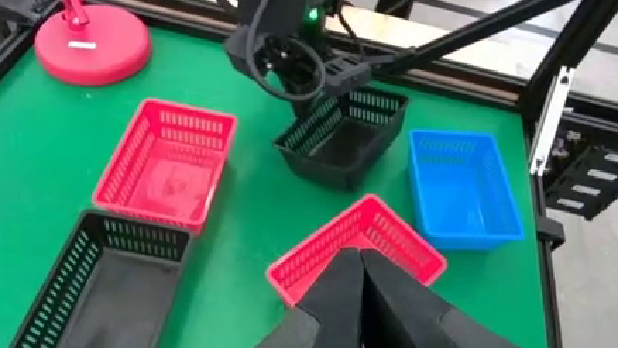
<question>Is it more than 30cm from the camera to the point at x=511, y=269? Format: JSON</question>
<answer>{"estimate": true}</answer>
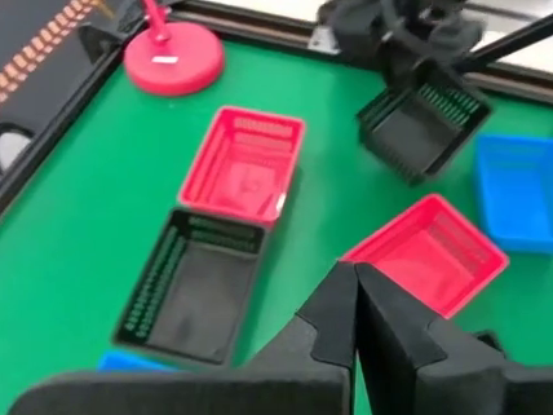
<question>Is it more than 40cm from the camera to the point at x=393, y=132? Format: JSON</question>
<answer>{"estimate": true}</answer>
